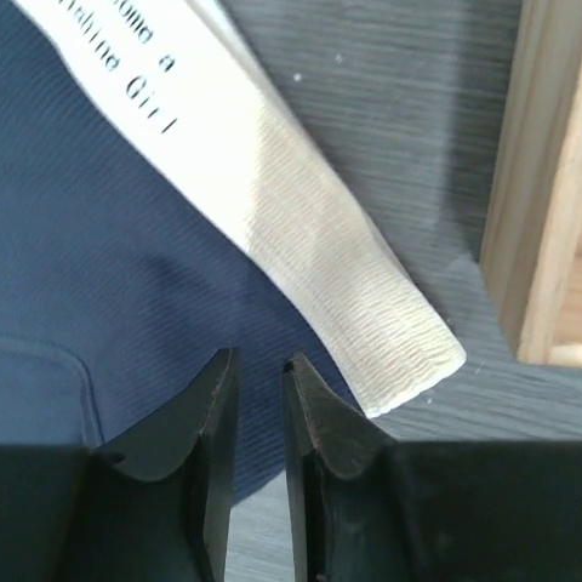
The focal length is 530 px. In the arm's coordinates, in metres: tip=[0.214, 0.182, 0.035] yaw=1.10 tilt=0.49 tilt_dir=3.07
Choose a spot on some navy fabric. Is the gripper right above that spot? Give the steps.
Navy fabric: pixel (7, 291)
Spot straight below the gripper: (266, 338)
Error right in the picture ≈ -0.094 m
Error up in the picture ≈ 0.005 m
Picture right, in the arm's axes = (cos(yaw), sin(yaw)) = (cos(1.10), sin(1.10)) = (0.454, 0.891)
Picture up, in the arm's axes = (-sin(yaw), cos(yaw)) = (-0.891, 0.454)
Move = error right * picture right + error up * picture up = -0.094 * (0.454, 0.891) + 0.005 * (-0.891, 0.454) = (-0.047, -0.081) m
Target = tip + move = (0.214, 0.182) + (-0.047, -0.081) = (0.167, 0.101) m
Distance to move = sqrt((-0.047)^2 + (-0.081)^2) = 0.094 m
Lined up (within 0.02 m)? 0.094 >= 0.02, so no
